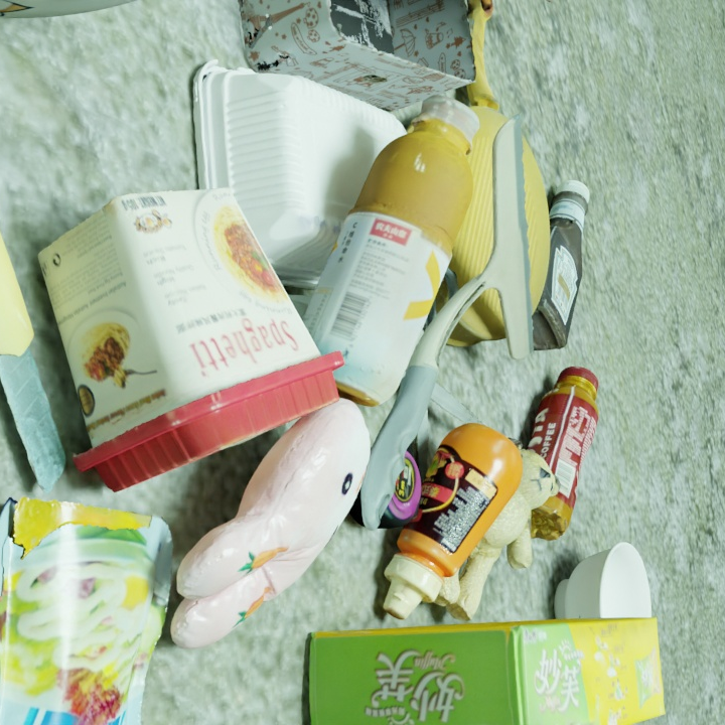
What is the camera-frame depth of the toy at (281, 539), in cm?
51.3
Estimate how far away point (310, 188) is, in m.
0.577
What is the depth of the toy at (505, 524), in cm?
72.2
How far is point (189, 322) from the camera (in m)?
0.405
